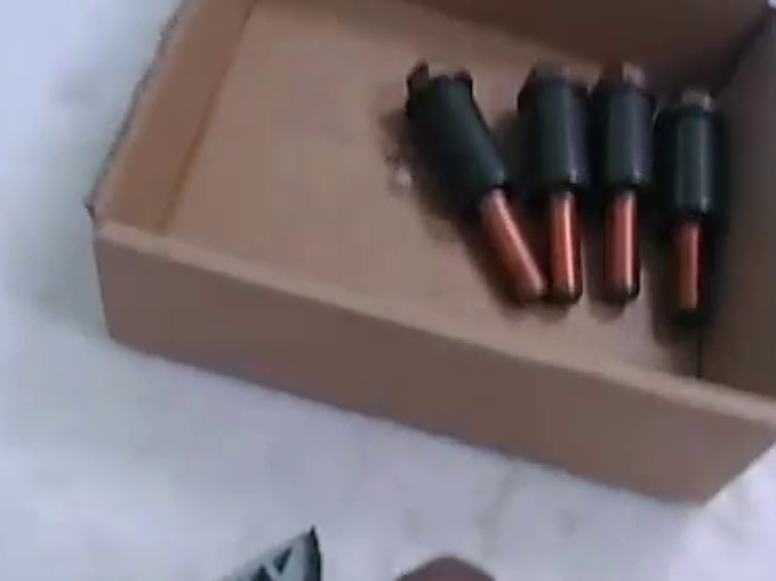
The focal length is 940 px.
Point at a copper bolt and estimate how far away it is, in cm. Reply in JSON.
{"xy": [525, 280], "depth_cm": 24.7}
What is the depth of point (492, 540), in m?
0.22
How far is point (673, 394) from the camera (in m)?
0.20
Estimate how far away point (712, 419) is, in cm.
20.1
